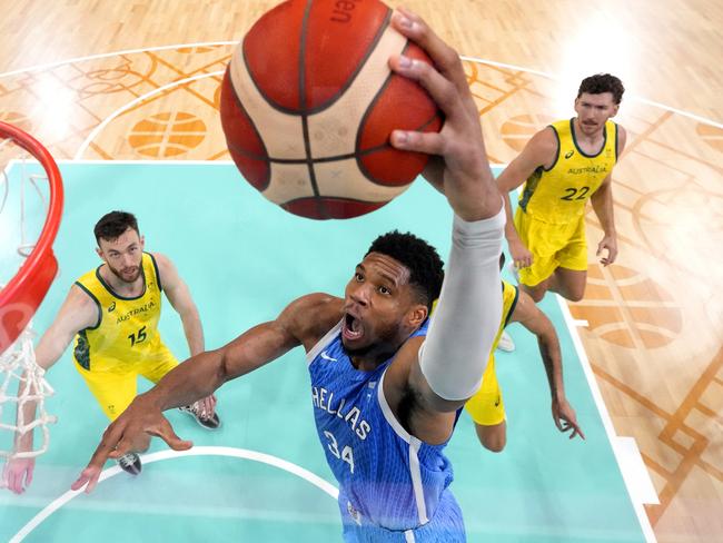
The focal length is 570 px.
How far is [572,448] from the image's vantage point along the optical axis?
3.23m

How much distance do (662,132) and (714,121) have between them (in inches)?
30.4

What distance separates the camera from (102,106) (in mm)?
6086

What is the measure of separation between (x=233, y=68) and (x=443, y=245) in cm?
326

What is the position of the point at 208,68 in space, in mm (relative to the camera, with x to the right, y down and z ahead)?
(-1822, -2419, 6828)

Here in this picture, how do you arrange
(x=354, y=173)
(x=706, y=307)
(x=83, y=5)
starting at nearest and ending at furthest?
1. (x=354, y=173)
2. (x=706, y=307)
3. (x=83, y=5)

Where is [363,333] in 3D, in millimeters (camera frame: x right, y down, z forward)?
(5, 199, 1852)

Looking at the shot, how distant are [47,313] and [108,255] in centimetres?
68

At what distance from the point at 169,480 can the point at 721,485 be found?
9.79 ft

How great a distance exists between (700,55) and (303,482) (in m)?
7.83

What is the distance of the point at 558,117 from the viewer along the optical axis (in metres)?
6.05

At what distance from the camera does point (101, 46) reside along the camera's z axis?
292 inches

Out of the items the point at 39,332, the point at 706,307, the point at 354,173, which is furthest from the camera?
the point at 706,307

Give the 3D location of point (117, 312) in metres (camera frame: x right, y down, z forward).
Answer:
(-1.16, 0.19, 2.72)

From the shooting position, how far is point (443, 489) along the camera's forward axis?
2.11 metres

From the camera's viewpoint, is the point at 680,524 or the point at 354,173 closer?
the point at 354,173

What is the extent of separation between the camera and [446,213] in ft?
15.5

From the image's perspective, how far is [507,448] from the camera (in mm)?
3203

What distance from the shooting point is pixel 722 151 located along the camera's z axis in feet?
18.8

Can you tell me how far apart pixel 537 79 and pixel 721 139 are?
2.06m

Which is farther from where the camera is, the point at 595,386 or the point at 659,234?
the point at 659,234

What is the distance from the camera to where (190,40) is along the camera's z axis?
7586 mm

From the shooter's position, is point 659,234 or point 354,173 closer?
point 354,173
